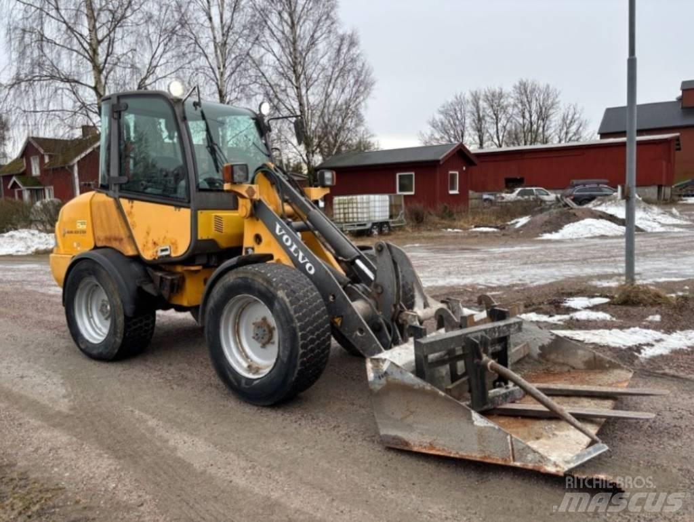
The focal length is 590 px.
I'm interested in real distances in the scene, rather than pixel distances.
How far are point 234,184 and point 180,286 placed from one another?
1.29 m

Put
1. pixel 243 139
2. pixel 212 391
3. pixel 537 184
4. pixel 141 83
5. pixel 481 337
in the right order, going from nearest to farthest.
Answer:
pixel 481 337
pixel 212 391
pixel 243 139
pixel 141 83
pixel 537 184

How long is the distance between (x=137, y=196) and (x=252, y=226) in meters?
1.43

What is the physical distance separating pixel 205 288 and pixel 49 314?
15.8 ft

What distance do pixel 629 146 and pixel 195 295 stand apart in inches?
233

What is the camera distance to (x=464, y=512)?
304 cm

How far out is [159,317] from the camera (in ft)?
26.6

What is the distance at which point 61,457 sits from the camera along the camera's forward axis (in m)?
3.83

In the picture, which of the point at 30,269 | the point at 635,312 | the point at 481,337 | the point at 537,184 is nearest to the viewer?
the point at 481,337

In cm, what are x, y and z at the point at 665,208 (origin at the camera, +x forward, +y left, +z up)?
(2836, -1534, 253)

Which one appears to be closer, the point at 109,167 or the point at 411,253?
the point at 109,167

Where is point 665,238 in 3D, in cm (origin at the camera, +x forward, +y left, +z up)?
(1783, -964, 67)

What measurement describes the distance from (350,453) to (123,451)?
1509 mm

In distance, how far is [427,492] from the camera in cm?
325

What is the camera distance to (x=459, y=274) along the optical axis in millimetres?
11336

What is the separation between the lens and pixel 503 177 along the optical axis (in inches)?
1644

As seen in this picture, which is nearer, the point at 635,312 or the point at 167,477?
the point at 167,477

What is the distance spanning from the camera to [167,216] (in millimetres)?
5371

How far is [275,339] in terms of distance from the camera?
4520 mm

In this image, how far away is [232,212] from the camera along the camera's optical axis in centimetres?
535

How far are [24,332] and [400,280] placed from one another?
5372mm

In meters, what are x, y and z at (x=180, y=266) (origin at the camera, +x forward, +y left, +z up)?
(5.55, 1.57, -0.05)

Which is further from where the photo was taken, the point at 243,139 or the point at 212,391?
the point at 243,139
